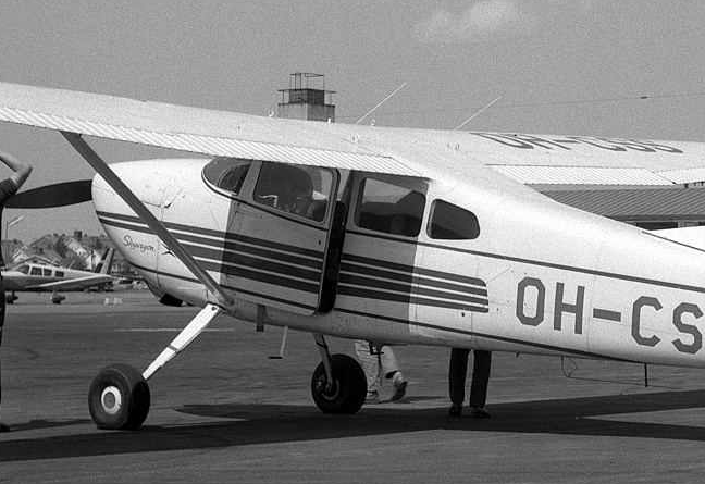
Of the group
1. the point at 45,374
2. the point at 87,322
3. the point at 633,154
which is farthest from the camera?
the point at 87,322

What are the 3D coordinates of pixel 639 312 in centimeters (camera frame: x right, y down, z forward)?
(201, 50, 960)

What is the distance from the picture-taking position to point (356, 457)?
372 inches

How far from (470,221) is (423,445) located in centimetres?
175

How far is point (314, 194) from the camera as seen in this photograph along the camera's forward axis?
1153cm

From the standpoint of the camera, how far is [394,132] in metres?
13.2

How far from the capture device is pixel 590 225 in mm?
9981

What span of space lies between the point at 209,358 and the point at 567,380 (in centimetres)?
596

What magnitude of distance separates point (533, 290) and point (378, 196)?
1.75 m

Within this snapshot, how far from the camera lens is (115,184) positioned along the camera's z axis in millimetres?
11404

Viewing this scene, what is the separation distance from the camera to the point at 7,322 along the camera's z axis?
110 feet

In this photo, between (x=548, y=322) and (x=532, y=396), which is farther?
(x=532, y=396)

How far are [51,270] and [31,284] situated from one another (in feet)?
4.67

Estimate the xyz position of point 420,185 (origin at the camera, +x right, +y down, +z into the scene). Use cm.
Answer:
(54, -45, 1094)

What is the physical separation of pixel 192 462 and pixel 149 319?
1039 inches

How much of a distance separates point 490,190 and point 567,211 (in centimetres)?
74

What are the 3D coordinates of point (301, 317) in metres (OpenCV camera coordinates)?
(-0.42, 0.62, 11.56)

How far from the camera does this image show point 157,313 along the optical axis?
39485 mm

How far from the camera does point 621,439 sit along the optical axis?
10274mm

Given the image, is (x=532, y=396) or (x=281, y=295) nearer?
(x=281, y=295)

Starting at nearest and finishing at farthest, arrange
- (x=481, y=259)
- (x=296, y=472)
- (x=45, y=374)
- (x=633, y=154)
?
(x=296, y=472) < (x=481, y=259) < (x=633, y=154) < (x=45, y=374)

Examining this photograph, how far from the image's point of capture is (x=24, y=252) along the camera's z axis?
184 feet

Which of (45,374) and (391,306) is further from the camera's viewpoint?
(45,374)
